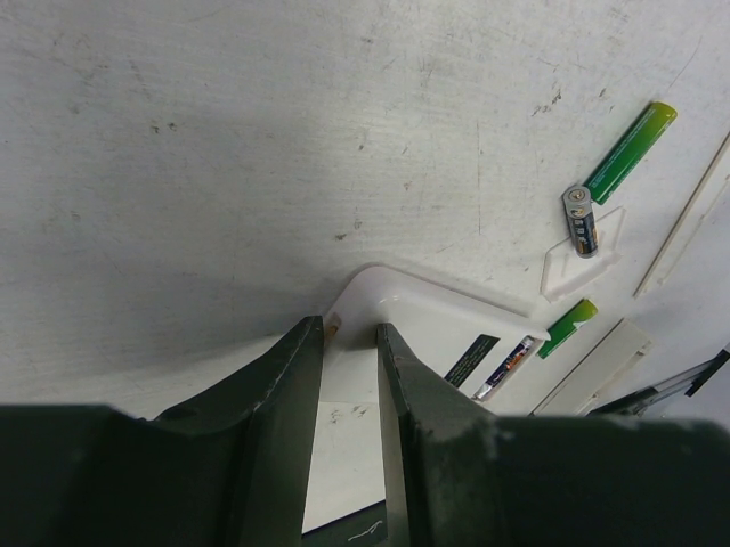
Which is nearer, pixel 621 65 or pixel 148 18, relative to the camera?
pixel 148 18

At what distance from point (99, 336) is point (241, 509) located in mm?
76

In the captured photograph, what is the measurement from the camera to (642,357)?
1.068 feet

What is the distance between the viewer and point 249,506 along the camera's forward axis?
63 mm

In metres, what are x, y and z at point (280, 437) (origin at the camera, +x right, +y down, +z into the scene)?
(-0.015, 0.028, 0.080)

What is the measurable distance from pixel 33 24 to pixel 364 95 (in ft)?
0.219

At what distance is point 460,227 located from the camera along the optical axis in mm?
163

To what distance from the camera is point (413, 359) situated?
107mm

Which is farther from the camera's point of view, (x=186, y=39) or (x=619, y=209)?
(x=619, y=209)

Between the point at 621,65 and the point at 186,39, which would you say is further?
the point at 621,65

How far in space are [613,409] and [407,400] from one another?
0.506m

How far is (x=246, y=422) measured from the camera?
6.8cm

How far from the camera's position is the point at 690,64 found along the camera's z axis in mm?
172

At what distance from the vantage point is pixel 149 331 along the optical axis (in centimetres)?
12.3

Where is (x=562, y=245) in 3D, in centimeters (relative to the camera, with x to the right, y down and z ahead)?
(9.3, -1.5, 20.7)

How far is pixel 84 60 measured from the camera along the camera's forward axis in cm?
7.9

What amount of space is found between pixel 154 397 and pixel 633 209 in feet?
0.756

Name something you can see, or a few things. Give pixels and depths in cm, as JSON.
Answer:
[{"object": "remote", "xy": [424, 325], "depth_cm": 16.3}]
